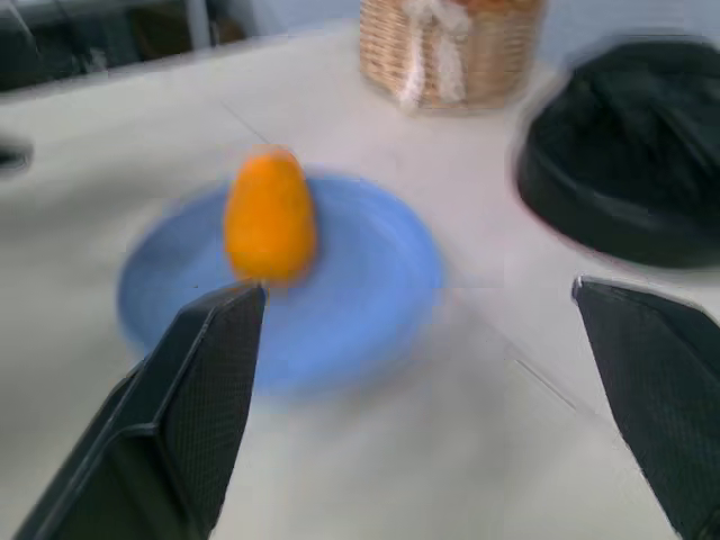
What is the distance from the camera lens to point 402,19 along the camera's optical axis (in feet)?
1.39

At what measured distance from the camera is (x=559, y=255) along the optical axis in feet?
1.03

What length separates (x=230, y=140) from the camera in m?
0.43

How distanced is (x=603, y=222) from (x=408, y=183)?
14.9 centimetres

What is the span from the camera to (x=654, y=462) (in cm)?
7.5

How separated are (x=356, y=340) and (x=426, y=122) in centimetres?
29.5

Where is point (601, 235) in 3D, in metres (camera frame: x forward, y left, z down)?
(0.304, -0.169, -0.023)

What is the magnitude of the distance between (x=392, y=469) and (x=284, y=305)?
0.365ft

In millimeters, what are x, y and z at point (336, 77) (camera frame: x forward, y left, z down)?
(539, 22, -234)

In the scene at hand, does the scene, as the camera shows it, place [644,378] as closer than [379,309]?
Yes

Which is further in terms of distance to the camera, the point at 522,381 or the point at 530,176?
the point at 530,176

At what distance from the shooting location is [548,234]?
0.33 meters

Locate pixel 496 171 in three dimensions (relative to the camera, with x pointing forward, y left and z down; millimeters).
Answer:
(392, -125, -86)

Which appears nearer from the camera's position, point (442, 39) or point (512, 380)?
point (512, 380)

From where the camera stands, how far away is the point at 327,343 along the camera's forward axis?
0.793 feet

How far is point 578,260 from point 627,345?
0.25m

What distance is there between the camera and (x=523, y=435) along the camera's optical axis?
213 mm

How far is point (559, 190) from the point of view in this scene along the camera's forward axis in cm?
31.8

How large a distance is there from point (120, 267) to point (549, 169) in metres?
0.30

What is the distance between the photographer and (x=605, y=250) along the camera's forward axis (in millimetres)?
307

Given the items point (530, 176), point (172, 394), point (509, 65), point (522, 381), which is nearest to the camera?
point (172, 394)

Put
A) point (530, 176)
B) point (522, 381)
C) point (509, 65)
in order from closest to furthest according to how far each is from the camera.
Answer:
point (522, 381), point (530, 176), point (509, 65)
